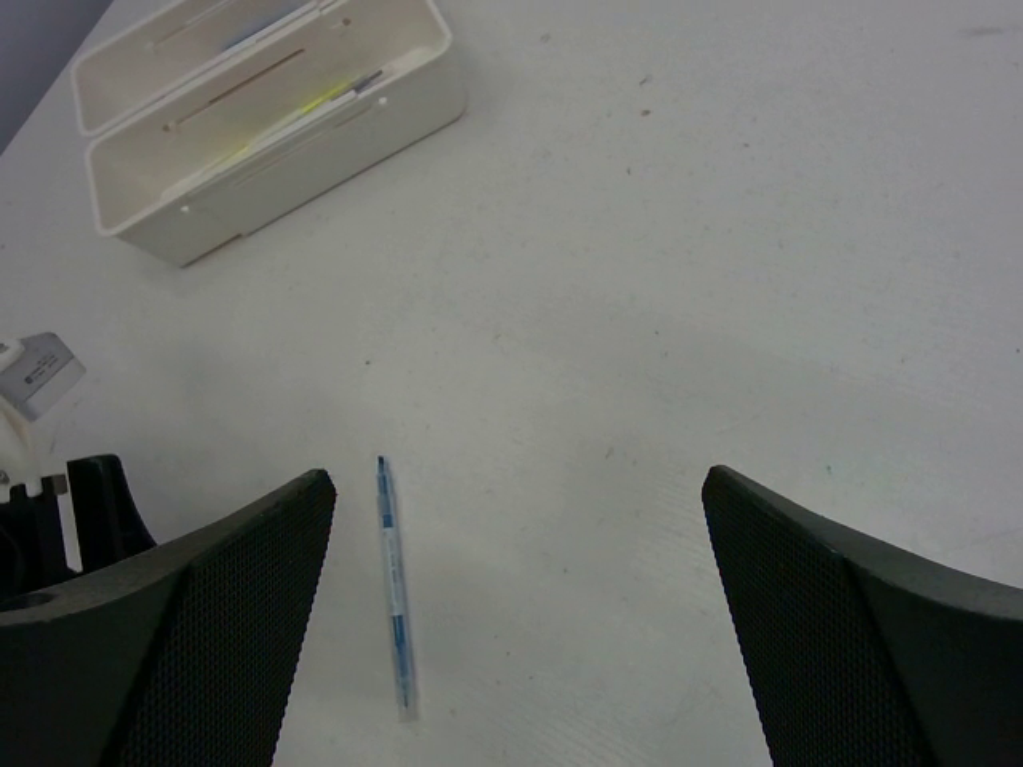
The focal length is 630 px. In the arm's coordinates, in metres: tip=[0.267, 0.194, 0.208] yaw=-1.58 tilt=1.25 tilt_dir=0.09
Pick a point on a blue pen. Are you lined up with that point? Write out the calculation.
Blue pen: at (386, 488)
Where the gripper would land if it went straight down: (622, 556)
Gap right in the picture ≈ -0.136 m
Gap up in the picture ≈ 0.042 m
Picture right, in the arm's axes = (cos(yaw), sin(yaw)) = (cos(-1.58), sin(-1.58)) = (-0.009, -1.000)
Picture up, in the arm's axes = (-sin(yaw), cos(yaw)) = (1.000, -0.009)
Move = gap right · picture right + gap up · picture up = -0.136 · (-0.009, -1.000) + 0.042 · (1.000, -0.009) = (0.043, 0.136) m
Target = tip + move = (0.267, 0.194) + (0.043, 0.136) = (0.310, 0.330) m
Length of the move = √(0.043² + 0.136²) = 0.143 m
Lined up (within 0.02 m)? 0.143 ≥ 0.02, so no
